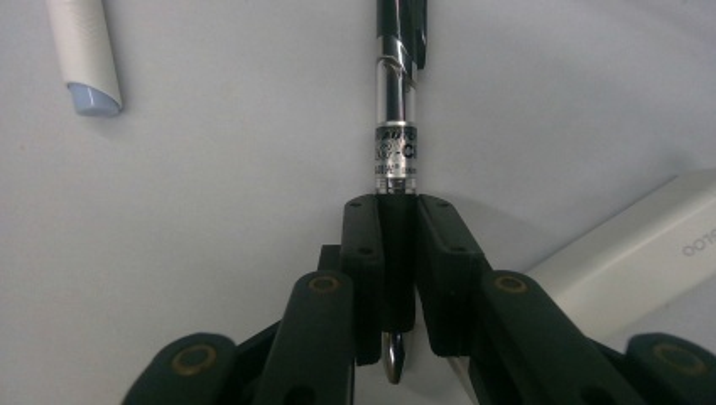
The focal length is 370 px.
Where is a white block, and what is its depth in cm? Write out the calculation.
Pixel: (623, 253)
Endpoints: (617, 215), (669, 300)
Apparent span = √((669 − 617)² + (300 − 215)²) = 100 px
Real span ≈ 2.4 cm
Depth = focal length × real span / apparent span = 370 × 2.4 / 100 = 8.9 cm
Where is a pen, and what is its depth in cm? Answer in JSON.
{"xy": [397, 102], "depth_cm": 9.0}
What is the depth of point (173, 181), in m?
0.111
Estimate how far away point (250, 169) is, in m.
0.110
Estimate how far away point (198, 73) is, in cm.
11.1
